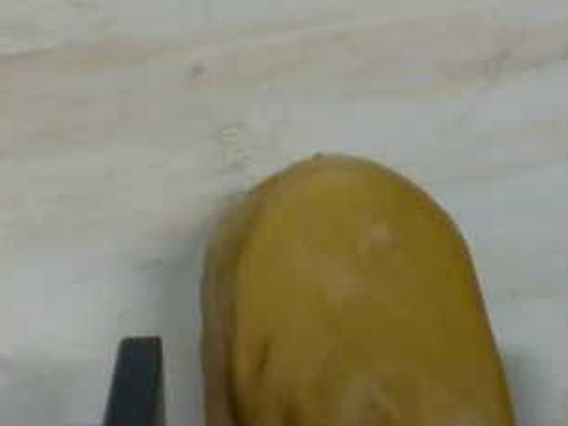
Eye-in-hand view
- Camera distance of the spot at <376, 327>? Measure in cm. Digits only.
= 17.9
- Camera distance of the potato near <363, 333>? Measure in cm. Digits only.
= 17.8
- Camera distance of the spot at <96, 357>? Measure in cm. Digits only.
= 21.7
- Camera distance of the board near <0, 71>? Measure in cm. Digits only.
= 23.3
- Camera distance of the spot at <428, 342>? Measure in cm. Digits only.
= 18.0
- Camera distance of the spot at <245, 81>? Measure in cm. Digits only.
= 23.8
